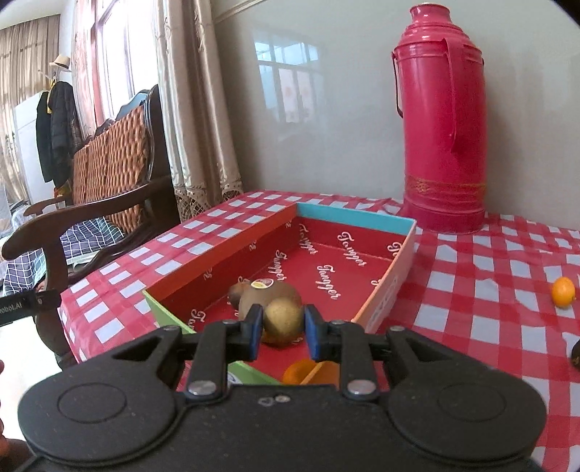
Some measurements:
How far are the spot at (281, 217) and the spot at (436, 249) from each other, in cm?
21.3 cm
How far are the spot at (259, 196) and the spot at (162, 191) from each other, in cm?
35.2 cm
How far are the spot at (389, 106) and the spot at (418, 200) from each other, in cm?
22.3 cm
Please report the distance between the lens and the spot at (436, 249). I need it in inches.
12.7 in
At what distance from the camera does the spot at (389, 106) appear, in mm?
458 mm
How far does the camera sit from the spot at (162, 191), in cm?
77.5 cm
